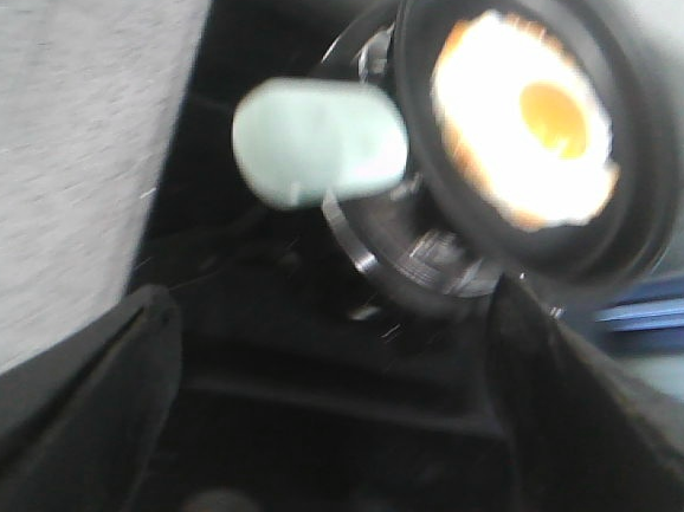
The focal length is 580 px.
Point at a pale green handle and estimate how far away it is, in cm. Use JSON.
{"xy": [310, 138], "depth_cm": 15.8}
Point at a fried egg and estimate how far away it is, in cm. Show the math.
Location: (523, 121)
Edges: (450, 31), (595, 216)
Size in the image = sqrt((595 - 450)**2 + (216 - 31)**2) = 235 px
True size ~ 11.1 cm
Distance = focal length * true size / size in the image = 580 * 11.1 / 235 = 27.4 cm
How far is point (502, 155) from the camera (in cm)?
25.5
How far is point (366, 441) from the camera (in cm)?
26.7
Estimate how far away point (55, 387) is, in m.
0.073
